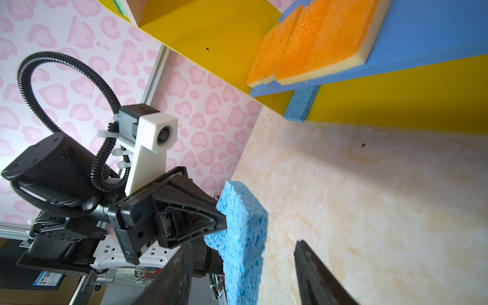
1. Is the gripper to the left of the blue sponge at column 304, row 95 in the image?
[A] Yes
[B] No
A
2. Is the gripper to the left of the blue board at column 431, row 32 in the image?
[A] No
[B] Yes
B
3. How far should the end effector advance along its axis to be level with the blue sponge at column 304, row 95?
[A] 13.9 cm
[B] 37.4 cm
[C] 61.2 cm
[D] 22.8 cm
B
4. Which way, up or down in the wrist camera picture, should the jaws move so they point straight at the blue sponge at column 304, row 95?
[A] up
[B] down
A
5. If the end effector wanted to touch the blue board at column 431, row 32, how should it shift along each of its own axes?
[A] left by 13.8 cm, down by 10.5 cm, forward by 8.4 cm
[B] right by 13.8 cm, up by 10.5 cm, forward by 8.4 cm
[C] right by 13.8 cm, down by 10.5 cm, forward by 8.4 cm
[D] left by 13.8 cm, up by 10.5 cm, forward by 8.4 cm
B
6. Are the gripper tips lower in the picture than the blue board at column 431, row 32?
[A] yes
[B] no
A
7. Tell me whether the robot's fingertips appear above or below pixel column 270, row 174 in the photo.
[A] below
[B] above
A
